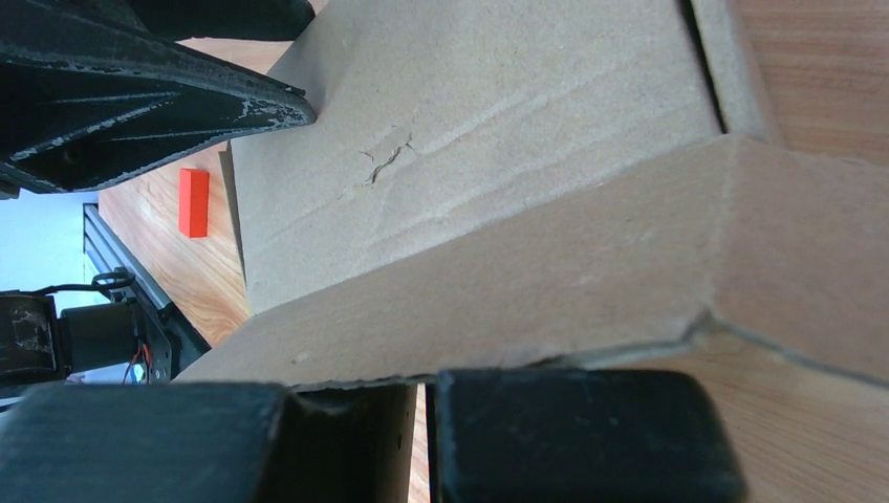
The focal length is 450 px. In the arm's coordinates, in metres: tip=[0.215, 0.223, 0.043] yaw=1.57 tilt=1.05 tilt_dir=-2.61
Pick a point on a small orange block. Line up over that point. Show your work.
Small orange block: pixel (193, 177)
Going straight down, the gripper lands at: (422, 303)
Offset right in the picture ≈ -0.255 m
Offset up in the picture ≈ 0.067 m
Picture right, in the arm's axes = (cos(yaw), sin(yaw)) = (cos(1.57), sin(1.57)) = (0.001, 1.000)
Picture up, in the arm's axes = (-sin(yaw), cos(yaw)) = (-1.000, 0.001)
Move = offset right × picture right + offset up × picture up = -0.255 × (0.001, 1.000) + 0.067 × (-1.000, 0.001) = (-0.067, -0.255) m
Target = tip + move = (0.215, 0.223) + (-0.067, -0.255) = (0.148, -0.032) m
Length of the move = √((-0.067)² + (-0.255)²) = 0.264 m
Lined up already (within 0.02 m)? 0.264 ≥ 0.02, so no
